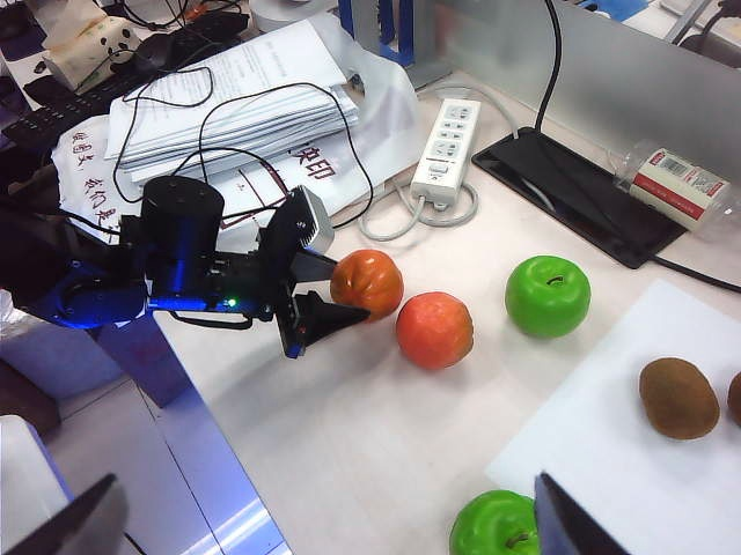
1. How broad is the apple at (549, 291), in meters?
0.078 meters.
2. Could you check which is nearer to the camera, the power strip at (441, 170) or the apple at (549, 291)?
The apple.
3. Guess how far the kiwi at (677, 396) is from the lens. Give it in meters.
0.445 meters.
